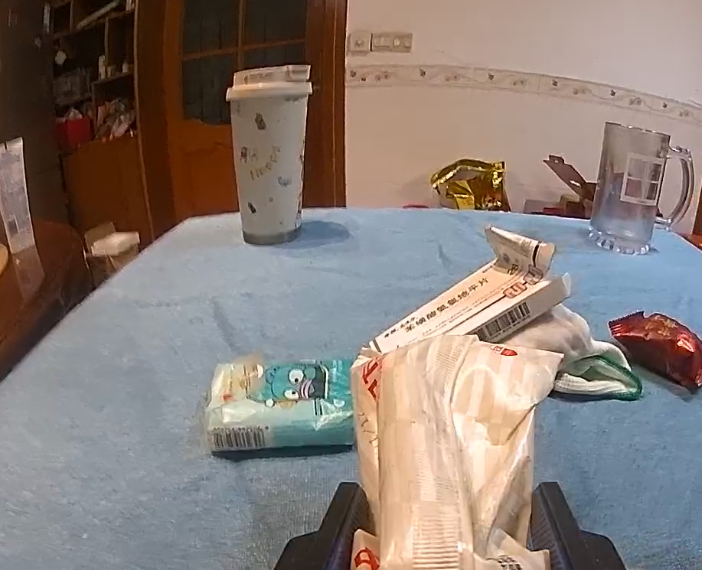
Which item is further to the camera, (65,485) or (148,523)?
(65,485)

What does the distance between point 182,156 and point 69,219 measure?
0.689m

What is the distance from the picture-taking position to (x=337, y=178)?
84.76 inches

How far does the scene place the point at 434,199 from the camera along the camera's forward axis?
2.136 metres

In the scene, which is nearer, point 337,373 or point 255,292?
point 337,373

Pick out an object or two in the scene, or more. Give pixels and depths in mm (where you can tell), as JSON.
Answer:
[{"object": "small red foil packet", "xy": [666, 348], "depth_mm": 246}, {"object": "squeezed tube", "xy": [519, 251], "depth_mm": 249}, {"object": "lidded pale tumbler", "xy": [269, 155], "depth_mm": 466}, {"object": "white cloth", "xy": [575, 342], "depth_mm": 238}, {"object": "long white carton", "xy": [484, 313], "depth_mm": 244}, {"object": "clear glass mug", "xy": [633, 190]}]

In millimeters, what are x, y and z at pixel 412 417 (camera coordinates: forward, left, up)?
(106, -14, -31)

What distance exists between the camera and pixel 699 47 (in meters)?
1.693

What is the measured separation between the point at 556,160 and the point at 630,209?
1379 millimetres

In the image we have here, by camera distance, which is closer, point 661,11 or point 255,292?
point 255,292

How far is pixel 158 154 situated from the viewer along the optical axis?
2.290 meters

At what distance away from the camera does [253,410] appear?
212 mm

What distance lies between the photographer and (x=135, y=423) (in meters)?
0.240

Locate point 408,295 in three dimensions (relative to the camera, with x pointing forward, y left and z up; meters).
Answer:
(0.371, -0.045, -0.008)

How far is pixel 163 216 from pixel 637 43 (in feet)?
8.234

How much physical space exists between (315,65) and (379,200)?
74.7 centimetres

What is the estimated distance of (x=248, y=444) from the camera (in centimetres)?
20.9

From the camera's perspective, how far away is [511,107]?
195.6cm
